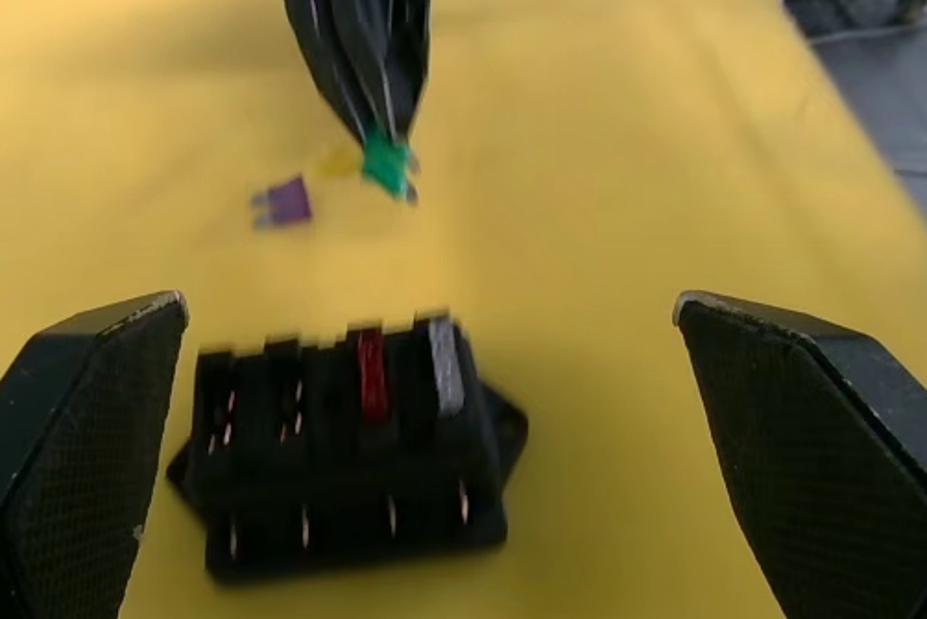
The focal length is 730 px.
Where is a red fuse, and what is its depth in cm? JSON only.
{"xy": [368, 368], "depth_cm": 14.8}
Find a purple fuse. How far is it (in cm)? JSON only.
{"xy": [285, 204], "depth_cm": 23.1}
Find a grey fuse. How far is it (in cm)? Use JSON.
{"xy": [445, 364], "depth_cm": 14.7}
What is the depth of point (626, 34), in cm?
26.5
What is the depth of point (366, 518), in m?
0.152
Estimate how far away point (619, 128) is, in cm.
23.3
